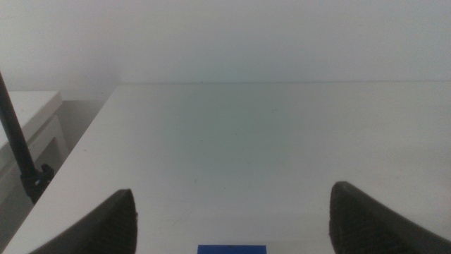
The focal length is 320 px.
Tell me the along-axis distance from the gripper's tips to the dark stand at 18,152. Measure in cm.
Approx. 31 cm.
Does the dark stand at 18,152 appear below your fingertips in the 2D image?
No.
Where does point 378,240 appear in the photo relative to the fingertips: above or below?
Point 378,240 appears below the fingertips in the photo.
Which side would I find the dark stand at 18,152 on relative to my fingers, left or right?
From what I can see, left.
